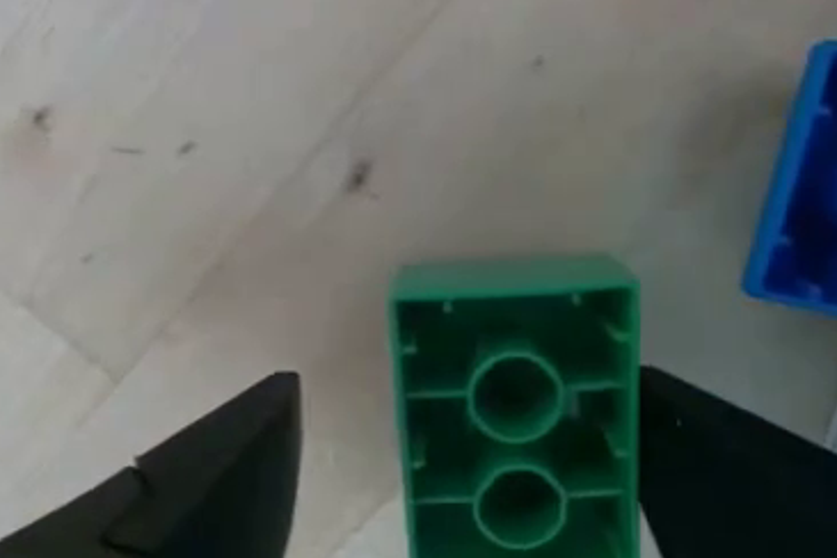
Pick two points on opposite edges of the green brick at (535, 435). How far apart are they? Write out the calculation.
Real size ≈ 3.0 cm
Opposite edges: (402, 437), (635, 435)
Apparent size = √((635 − 402)² + (437 − 435)²) = 233 px
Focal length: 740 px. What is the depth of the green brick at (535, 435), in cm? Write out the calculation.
Distance from the camera = focal length × real size ÷ apparent size = 740 × 3.0 ÷ 233 = 9.5 cm
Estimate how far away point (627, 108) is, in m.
0.11
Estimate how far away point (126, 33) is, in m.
0.11
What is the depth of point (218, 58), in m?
0.11
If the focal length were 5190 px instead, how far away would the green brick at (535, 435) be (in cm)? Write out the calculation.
Distance from the camera = focal length × real size ÷ apparent size = 5190 × 3.0 ÷ 233 = 66.8 cm
